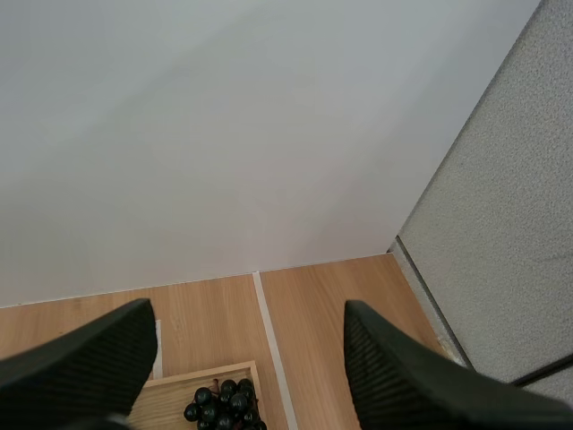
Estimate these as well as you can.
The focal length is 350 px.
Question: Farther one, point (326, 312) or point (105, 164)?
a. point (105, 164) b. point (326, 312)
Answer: b. point (326, 312)

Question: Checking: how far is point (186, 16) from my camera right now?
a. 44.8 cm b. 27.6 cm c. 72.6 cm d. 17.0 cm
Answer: b. 27.6 cm

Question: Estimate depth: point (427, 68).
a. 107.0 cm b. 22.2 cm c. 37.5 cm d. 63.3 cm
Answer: c. 37.5 cm

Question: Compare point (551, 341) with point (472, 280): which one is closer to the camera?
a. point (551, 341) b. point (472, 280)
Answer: a. point (551, 341)

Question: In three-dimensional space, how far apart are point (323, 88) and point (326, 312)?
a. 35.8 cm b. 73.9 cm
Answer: a. 35.8 cm

